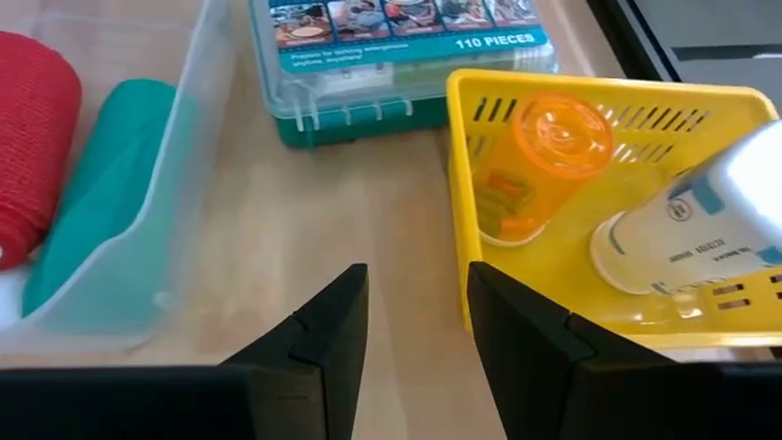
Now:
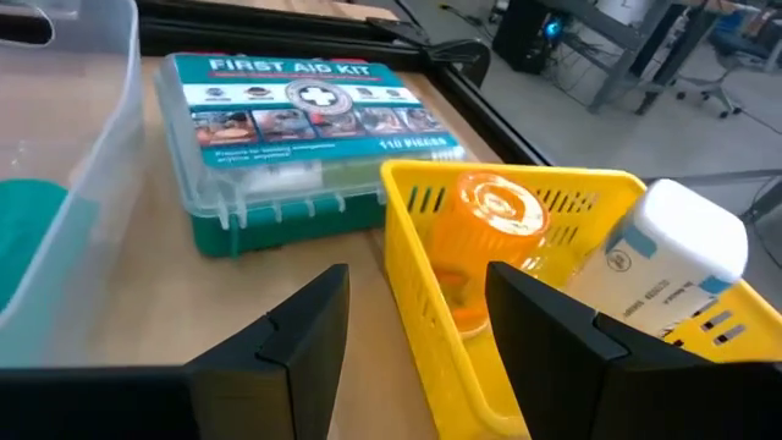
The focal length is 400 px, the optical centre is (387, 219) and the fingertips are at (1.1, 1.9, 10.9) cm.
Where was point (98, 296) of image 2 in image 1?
[206, 178]
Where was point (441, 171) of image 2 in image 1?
[514, 83]
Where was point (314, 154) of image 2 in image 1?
[386, 57]
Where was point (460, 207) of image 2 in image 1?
[516, 133]
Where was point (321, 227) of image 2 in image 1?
[391, 126]
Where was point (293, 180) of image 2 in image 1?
[365, 83]
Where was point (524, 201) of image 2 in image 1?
[594, 132]
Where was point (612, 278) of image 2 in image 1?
[668, 224]
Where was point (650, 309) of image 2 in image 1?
[698, 262]
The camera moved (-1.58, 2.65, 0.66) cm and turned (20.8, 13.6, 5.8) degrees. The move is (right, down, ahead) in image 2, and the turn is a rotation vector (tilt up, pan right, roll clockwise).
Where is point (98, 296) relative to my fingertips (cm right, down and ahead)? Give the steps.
Match in image 1: (206, 178)
Lens distortion: small
With the camera's turn undone = (206, 178) rotated by (-20.8, -13.6, -5.8) degrees = (67, 360)
Parallax in y = 360 − 296 = 64 px
Pixels from centre = 360 − 219 = 141 px
Depth = (focal length × move down − pixels from centre × move ahead) ÷ parallax = (400 × 2.65 − 141 × 0.66) ÷ 64 = (1060 − 93.06) ÷ 64 = 966.94 ÷ 64 = 15.1 cm
Right of the camera ≈ -11.1 cm
Down from the camera ≈ 2.9 cm
From the fingertips = (right, down, depth) − fingertips = (-11.1, 2.9, 15.1) − (1.1, 1.9, 10.9) = (-12.2, 1.0, 4.2) cm
Would closing now pinch that exact spot? no
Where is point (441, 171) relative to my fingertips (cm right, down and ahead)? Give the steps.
Match in image 1: (514, 83)
Lens distortion: small
With the camera's turn undone = (514, 83) rotated by (-20.8, -13.6, -5.8) degrees = (404, 230)
Parallax in y = 230 − 171 = 59 px
Pixels from centre = 230 − 219 = 11 px
Depth = (focal length × move down − pixels from centre × move ahead) ÷ parallax = (400 × 2.65 − 11 × 0.66) ÷ 59 = (1060 − 7.26) ÷ 59 = 1052.74 ÷ 59 = 17.8 cm
Right of the camera = (x − centre x) × depth ÷ focal length = (441 − 387) × 17.8 ÷ 400 = 2.4 cm
Down from the camera = (y − centre y) × depth ÷ focal length = (171 − 219) × 17.8 ÷ 400 = -2.1 cm
From the fingertips = (right, down, depth) − fingertips = (2.4, -2.1, 17.8) − (1.1, 1.9, 10.9) = (1.3, -4.0, 6.9) cm
Would closing now pinch that exact spot? no
